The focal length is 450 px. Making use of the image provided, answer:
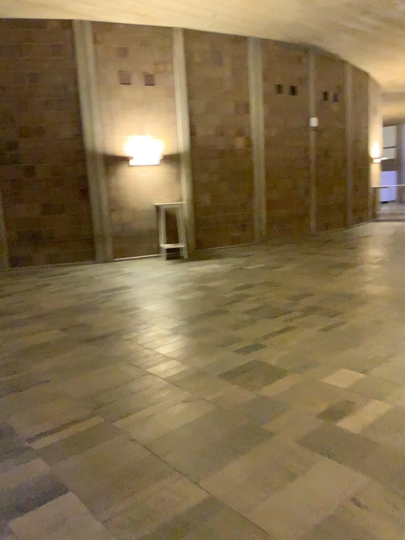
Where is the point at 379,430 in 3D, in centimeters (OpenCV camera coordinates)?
(98, 92, 248)

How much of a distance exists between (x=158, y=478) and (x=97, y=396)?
1.05 meters

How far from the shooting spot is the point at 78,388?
3.23 meters

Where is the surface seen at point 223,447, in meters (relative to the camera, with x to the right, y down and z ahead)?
(0.12, 0.98, 2.40)

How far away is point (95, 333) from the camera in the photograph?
14.7ft

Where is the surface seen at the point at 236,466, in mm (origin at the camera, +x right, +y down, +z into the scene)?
(172, 1004, 2230)

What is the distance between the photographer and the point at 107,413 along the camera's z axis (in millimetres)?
2838

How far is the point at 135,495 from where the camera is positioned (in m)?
2.06

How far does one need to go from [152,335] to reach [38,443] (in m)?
1.87

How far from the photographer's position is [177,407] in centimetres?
288

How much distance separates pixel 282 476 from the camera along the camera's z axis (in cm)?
213

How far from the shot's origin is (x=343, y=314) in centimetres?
466

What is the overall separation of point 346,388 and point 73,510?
1.86m

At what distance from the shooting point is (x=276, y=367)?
3424 millimetres

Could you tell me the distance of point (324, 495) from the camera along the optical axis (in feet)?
6.49

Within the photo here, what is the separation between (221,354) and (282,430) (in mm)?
1259
